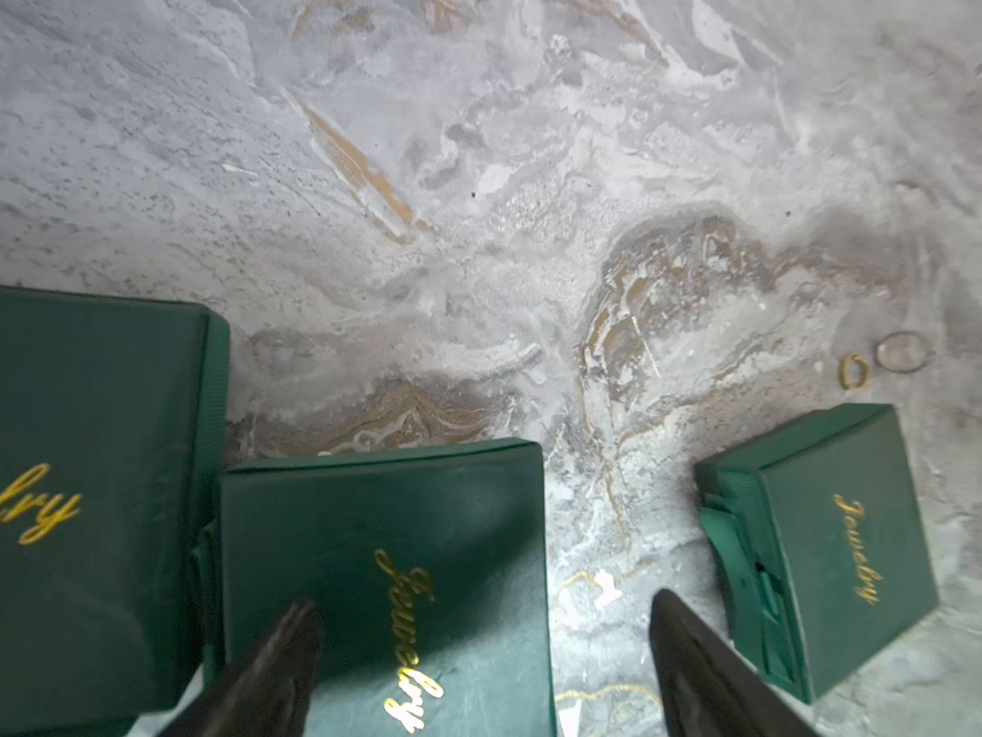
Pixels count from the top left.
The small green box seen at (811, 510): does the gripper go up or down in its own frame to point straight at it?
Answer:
Down.
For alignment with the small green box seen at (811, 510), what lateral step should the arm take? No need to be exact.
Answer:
0.12 m right.
